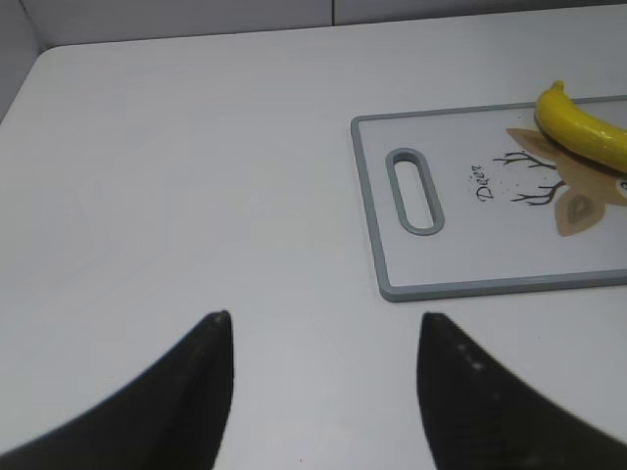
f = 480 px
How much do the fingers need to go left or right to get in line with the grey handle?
right by 0.090 m
